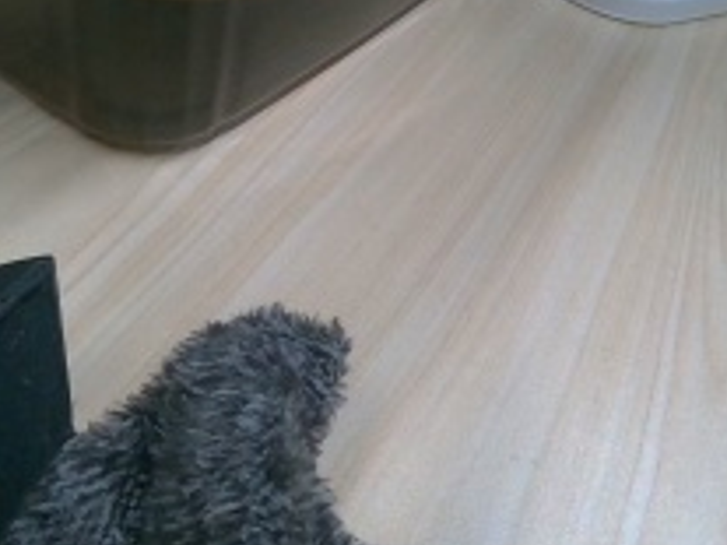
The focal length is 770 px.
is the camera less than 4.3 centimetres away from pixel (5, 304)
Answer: Nope.
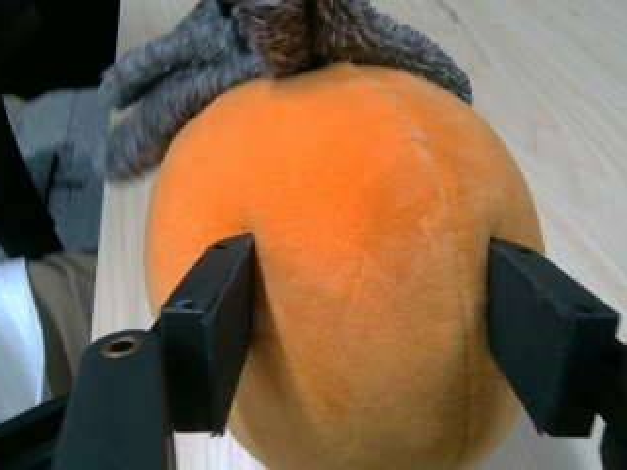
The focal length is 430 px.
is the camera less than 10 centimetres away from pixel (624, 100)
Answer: Nope.
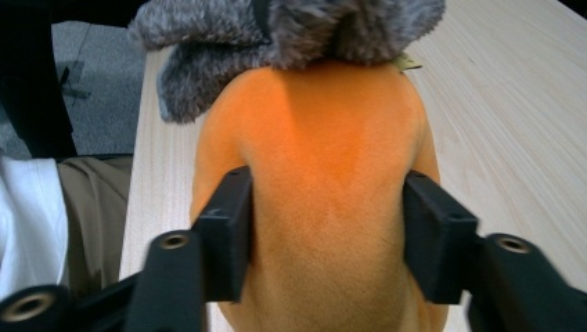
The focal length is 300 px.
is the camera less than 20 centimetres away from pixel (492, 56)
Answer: Nope.
